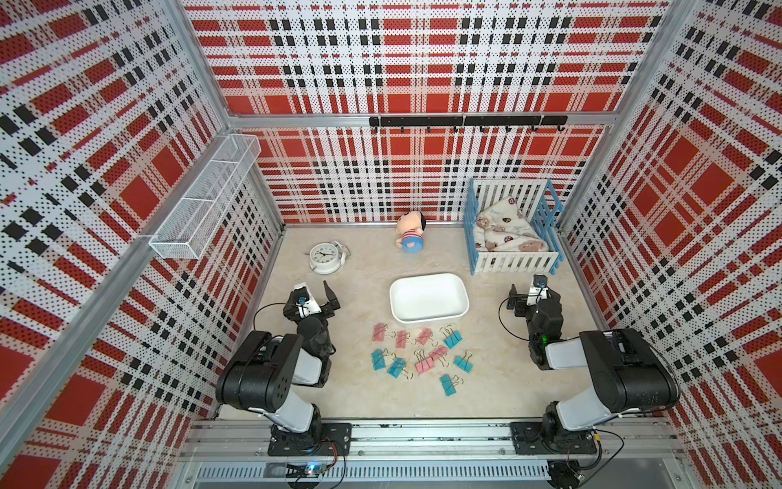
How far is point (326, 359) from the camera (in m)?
0.724
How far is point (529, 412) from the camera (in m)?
0.808
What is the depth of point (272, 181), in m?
1.130
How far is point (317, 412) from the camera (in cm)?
68.6
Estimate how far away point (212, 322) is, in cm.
86.3
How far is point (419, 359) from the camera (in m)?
0.897
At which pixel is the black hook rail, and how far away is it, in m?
(374, 122), 0.899 m
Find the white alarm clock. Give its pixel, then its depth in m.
(326, 258), 1.073 m
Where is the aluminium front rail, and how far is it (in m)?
(618, 439), 0.643 m
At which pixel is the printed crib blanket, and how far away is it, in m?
(503, 226), 1.191 m
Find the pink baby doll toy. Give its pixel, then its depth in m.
(411, 224), 1.131 m
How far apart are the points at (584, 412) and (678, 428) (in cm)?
41.1
